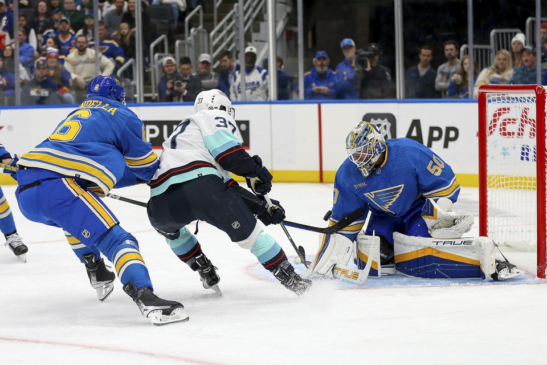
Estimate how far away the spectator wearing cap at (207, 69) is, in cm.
1582.0
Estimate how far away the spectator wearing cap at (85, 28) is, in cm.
1626.6
